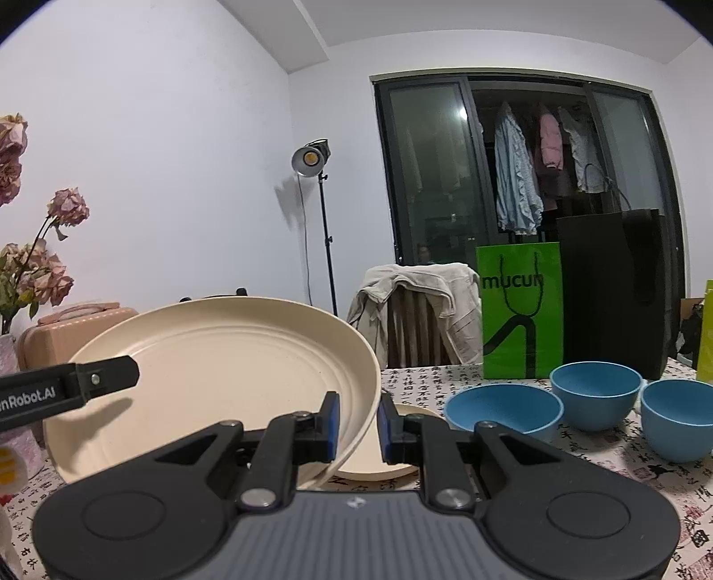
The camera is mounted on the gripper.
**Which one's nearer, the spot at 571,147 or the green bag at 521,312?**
green bag at 521,312

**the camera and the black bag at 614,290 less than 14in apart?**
nope

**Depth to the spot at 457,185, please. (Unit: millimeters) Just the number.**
2028

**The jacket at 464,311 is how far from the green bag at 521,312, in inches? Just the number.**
27.5

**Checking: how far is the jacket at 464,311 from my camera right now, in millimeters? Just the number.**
1292

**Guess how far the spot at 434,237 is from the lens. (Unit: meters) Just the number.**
2.128

